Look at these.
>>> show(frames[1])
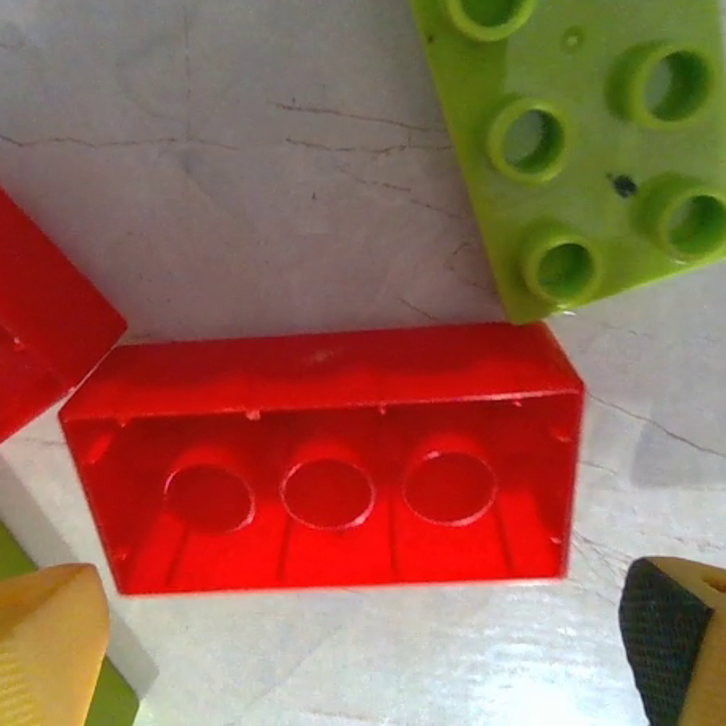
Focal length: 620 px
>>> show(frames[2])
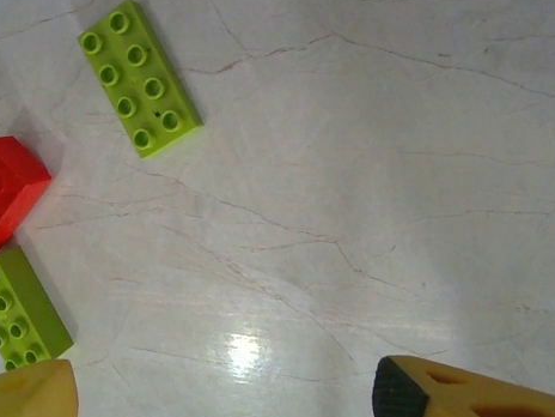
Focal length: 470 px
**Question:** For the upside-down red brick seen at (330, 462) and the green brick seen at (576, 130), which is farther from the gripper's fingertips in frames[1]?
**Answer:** green brick

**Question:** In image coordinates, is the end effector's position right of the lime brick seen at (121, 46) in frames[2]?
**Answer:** Yep

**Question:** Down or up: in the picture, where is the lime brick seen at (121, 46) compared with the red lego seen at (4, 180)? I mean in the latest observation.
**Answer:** up

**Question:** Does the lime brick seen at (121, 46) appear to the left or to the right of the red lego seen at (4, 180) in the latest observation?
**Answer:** right

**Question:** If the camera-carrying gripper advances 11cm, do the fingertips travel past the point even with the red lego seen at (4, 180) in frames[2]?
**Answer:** Nope

